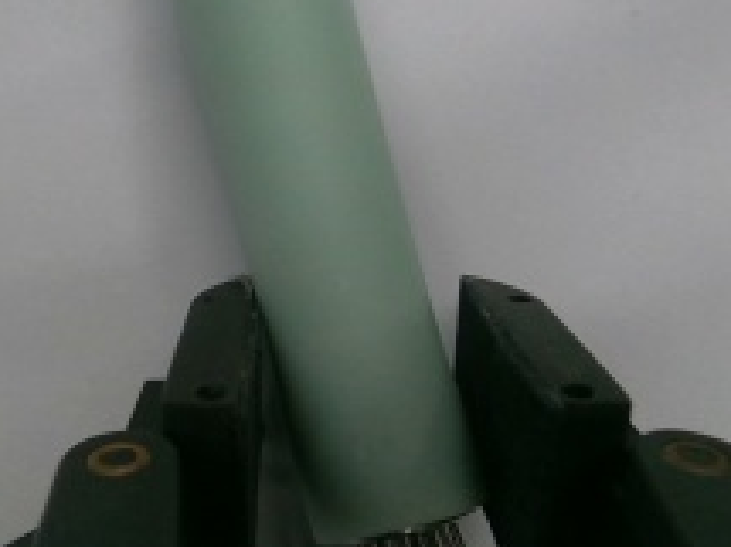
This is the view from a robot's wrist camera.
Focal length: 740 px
depth order pixel [5, 168] vs pixel [634, 79] - farther: pixel [634, 79]
pixel [117, 355]/pixel [419, 399] farther from lens: pixel [117, 355]
depth to pixel [596, 15] (centimetres): 13.7
pixel [688, 239] z distance from camera (centimetres): 13.2
camera-to-pixel [402, 521] distance (centimetres): 7.7
range pixel [402, 521] to pixel [688, 239] (centimetres): 8.1
